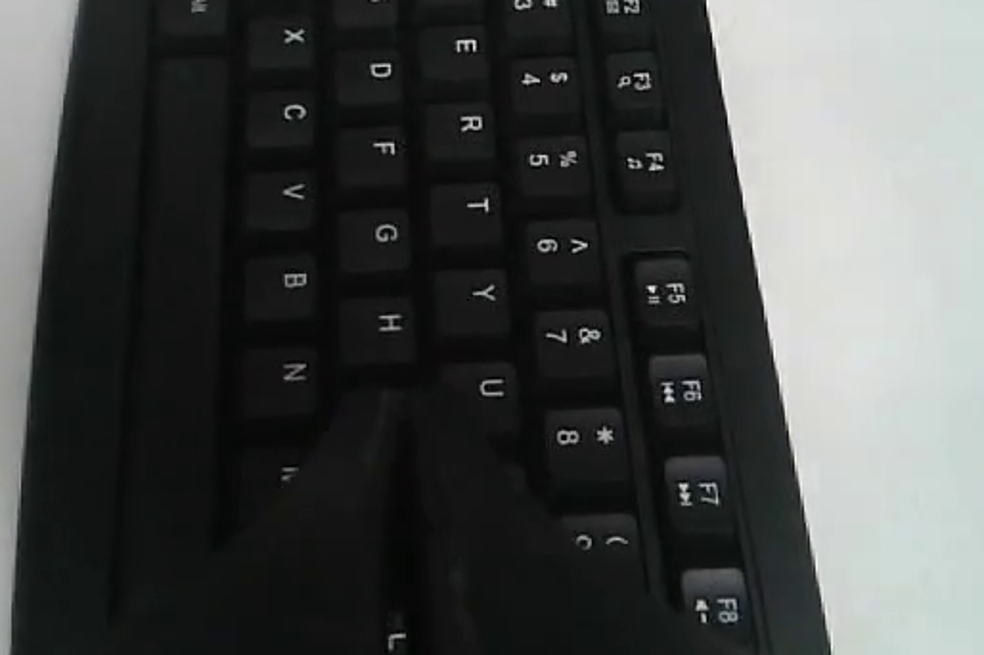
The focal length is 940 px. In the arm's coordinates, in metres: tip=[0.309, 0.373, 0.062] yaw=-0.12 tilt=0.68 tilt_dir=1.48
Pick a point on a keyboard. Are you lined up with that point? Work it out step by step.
Keyboard: pixel (355, 106)
Where the gripper would land if it went straight down: (397, 523)
Error right in the image ~ -0.010 m
Error up in the image ~ 0.086 m
Image right, in the arm's axes = (cos(yaw), sin(yaw)) = (cos(-0.12), sin(-0.12)) = (0.993, -0.120)
Image up, in the arm's axes = (-sin(yaw), cos(yaw)) = (0.120, 0.993)
Move = error right * image right + error up * image up = -0.010 * (0.993, -0.120) + 0.086 * (0.120, 0.993) = (0.000, 0.087) m
New position = tip + move = (0.309, 0.373) + (0.000, 0.087) = (0.309, 0.460) m
Distance to move = sqrt(0.000**2 + 0.087**2) = 0.087 m
Lined up (within 0.02 m)? 0.087 >= 0.02, so no
